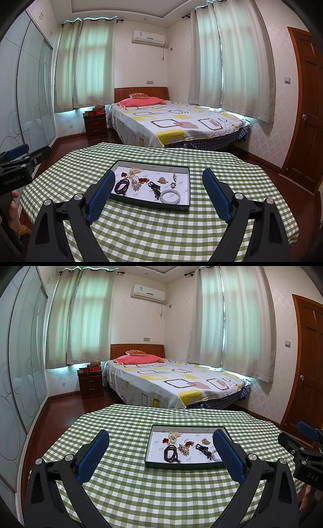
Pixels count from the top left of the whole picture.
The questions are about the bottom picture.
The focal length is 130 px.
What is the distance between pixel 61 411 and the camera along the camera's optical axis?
1536mm

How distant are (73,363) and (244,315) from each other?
2961 millimetres

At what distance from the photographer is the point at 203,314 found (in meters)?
1.802

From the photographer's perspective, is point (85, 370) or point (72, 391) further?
point (72, 391)

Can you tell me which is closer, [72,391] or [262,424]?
[262,424]

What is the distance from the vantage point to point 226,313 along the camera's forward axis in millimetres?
1498

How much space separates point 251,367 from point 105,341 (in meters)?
2.559

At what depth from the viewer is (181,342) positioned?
2.565 meters

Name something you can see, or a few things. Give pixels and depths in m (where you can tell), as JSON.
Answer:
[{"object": "green checked tablecloth", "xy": [130, 488], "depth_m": 0.276}, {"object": "red knot charm", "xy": [188, 443], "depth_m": 0.457}, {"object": "black charm", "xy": [202, 447], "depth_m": 0.435}, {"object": "shallow dark-rimmed tray", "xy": [150, 448]}, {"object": "bed", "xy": [173, 382], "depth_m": 1.057}, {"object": "nightstand", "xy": [90, 384], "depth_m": 1.988}]

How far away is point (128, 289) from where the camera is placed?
199.1 cm

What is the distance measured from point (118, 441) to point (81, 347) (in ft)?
7.310

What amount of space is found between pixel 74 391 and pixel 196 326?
8.850 feet

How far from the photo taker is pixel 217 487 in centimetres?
27.5

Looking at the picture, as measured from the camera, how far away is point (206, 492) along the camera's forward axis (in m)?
0.262

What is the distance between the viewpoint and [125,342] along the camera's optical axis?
2.497m

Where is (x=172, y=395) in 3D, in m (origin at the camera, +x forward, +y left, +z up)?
(0.825, -0.073, 0.006)

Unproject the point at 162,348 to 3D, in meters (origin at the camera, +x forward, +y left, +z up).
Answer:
(3.037, -0.018, 1.219)

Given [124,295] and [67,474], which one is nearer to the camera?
[67,474]
